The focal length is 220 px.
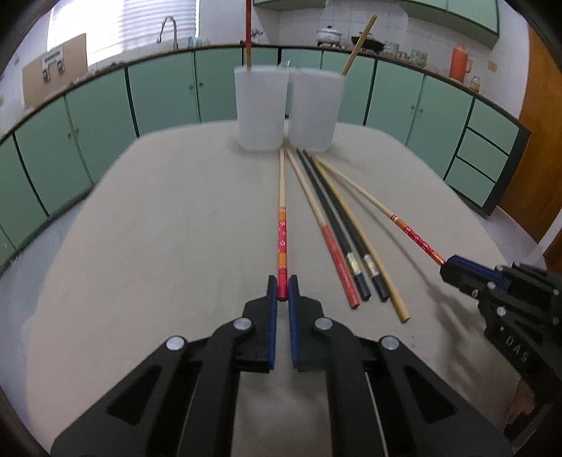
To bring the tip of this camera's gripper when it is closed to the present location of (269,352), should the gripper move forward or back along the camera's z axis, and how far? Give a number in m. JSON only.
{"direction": "back", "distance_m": 0.066}

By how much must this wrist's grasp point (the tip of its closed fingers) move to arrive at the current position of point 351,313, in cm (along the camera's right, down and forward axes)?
(4.7, 2.1, 0.3)

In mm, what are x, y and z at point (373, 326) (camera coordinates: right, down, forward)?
(62, 64, 127)

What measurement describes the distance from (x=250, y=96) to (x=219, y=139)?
11.5 cm

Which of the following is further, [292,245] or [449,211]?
[449,211]

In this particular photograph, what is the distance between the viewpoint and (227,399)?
0.041m

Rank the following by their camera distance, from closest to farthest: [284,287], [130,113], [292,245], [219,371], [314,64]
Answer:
1. [219,371]
2. [284,287]
3. [292,245]
4. [130,113]
5. [314,64]

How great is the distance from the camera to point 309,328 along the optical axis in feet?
0.251

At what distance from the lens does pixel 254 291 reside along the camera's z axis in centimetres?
14.4

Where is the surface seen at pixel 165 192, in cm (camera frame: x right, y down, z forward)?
(-13.4, -4.5, 22.1)

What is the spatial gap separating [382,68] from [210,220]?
1590 mm

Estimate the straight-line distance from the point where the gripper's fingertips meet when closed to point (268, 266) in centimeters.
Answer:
3.2

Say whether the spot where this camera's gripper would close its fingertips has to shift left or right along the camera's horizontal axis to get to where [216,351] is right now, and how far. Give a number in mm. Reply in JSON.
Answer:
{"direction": "left", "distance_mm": 21}

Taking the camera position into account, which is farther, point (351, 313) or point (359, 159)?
point (359, 159)

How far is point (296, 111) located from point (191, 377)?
0.300 meters

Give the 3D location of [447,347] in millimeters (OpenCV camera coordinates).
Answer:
(123, 86, 108)

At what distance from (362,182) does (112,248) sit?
288mm

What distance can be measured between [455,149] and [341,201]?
1441mm

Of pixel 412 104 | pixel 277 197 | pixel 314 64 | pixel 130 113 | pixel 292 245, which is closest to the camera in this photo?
pixel 292 245

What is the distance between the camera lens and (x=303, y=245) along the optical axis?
175 millimetres

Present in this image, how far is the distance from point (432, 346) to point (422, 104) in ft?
4.999

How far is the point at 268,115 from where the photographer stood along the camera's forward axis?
259 mm

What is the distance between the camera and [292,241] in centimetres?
17.8

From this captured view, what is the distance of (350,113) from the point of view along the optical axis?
1.447 meters

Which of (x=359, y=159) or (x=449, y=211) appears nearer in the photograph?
(x=449, y=211)

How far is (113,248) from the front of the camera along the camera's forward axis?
16.0 cm

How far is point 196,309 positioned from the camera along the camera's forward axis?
0.428 ft
